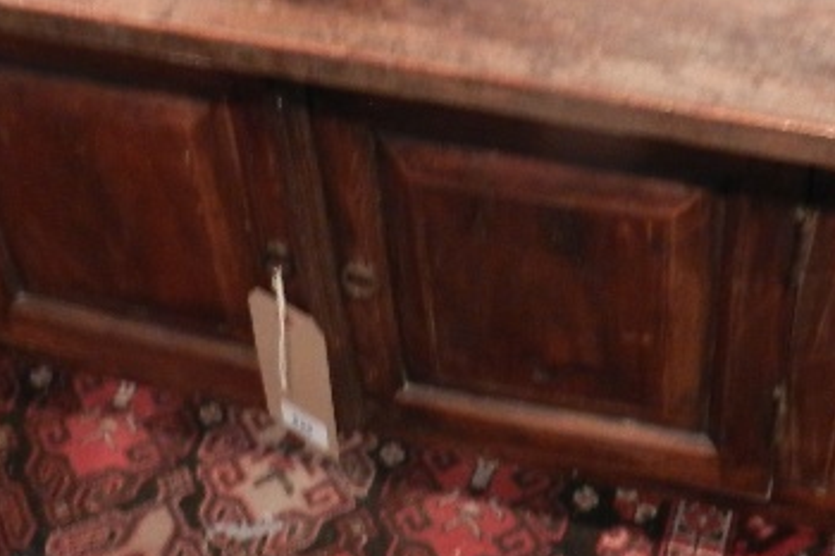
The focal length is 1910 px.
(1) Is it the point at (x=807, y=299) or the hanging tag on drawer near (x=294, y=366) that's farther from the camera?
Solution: The hanging tag on drawer near (x=294, y=366)
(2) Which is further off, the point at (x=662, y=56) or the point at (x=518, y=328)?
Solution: The point at (x=518, y=328)
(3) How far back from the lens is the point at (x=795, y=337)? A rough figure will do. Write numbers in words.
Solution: Ninety-seven centimetres
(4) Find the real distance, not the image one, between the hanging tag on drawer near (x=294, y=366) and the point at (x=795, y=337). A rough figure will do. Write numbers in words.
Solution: Twenty-nine centimetres
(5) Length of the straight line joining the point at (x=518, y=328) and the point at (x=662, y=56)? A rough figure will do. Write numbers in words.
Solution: Twenty-three centimetres
